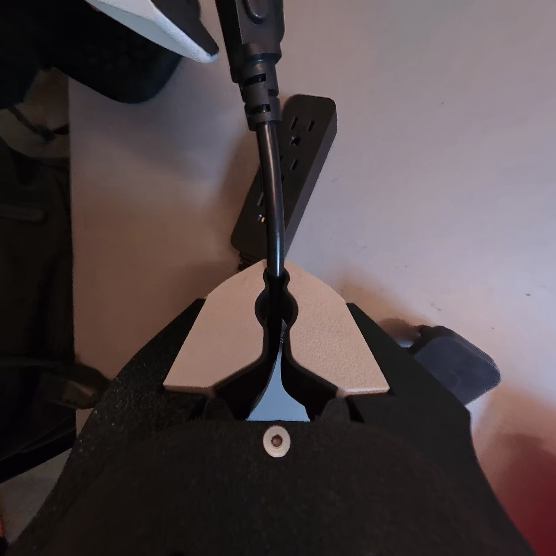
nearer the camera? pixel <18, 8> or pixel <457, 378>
pixel <457, 378>
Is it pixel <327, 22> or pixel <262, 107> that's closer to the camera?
pixel <262, 107>
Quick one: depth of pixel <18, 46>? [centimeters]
23.6 cm
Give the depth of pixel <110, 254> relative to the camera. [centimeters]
22.1 cm
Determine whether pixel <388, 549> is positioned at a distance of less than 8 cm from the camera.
yes
